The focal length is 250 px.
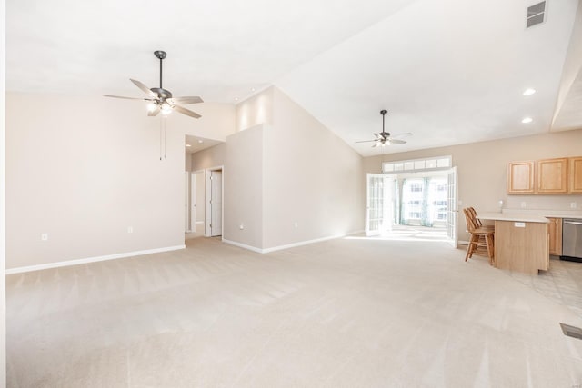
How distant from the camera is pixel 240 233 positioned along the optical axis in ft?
20.2

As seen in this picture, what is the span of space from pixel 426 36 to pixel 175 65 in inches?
150

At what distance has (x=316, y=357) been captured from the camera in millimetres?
1992

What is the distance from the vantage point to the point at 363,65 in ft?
14.6

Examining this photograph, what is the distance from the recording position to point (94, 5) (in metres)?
2.52

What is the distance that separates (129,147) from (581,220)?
30.0 ft

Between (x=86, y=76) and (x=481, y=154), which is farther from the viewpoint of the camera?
(x=481, y=154)

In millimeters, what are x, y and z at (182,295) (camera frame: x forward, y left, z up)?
(3211, 1390, -1302)

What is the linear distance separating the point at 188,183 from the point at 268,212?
4.22 m

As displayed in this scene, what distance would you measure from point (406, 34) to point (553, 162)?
459 centimetres

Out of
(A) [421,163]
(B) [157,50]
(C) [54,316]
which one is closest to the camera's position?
(C) [54,316]

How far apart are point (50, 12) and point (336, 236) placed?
693 centimetres

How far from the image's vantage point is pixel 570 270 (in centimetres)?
438

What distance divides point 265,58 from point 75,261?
16.3 ft

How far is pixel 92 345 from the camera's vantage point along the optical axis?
2143mm

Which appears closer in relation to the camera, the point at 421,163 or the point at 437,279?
the point at 437,279

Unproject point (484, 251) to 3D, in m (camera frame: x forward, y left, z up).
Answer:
(5.63, -4.34, -1.29)

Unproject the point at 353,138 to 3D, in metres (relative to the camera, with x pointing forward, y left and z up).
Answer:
(7.53, -1.87, 1.66)

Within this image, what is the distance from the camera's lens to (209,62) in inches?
158

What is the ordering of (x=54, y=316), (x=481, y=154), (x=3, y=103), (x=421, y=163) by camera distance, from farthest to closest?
(x=421, y=163), (x=481, y=154), (x=54, y=316), (x=3, y=103)

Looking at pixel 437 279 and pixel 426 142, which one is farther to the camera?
pixel 426 142

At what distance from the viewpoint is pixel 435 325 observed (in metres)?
2.48

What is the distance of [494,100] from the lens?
479 cm
